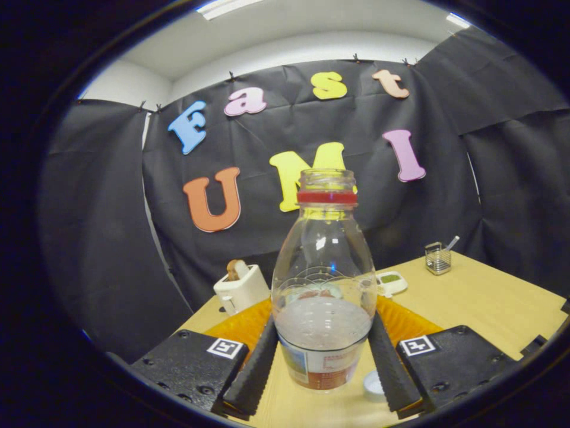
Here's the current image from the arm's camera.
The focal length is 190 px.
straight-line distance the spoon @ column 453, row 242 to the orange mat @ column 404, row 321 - 64.4 cm
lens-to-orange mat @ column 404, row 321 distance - 7.8 cm
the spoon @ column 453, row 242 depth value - 47.6 cm
